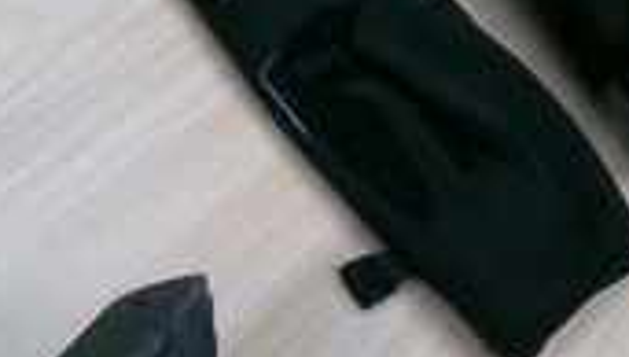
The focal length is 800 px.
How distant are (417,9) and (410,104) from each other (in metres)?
0.04

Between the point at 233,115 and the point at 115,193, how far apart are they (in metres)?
0.04

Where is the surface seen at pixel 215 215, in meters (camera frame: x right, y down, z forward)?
(-0.025, 0.010, 0.216)

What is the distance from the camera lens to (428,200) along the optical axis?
232 mm

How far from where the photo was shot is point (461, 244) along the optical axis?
22.5 cm

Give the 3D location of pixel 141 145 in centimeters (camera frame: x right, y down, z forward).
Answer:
(-4.4, -0.8, 21.9)

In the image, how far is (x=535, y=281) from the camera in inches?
8.83

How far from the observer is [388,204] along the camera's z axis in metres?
0.23

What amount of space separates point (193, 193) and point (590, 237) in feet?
0.40

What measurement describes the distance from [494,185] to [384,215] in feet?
0.13

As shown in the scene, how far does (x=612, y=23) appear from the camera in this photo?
0.913 ft

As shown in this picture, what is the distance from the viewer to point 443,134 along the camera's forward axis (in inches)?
9.80

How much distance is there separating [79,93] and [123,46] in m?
0.02

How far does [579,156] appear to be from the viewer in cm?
26.1

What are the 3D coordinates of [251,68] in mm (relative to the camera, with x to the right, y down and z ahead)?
(-17, -31, 239)

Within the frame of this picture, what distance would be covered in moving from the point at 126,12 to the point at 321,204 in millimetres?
77

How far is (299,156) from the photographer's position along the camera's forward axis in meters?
0.24

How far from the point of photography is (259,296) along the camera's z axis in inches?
8.15
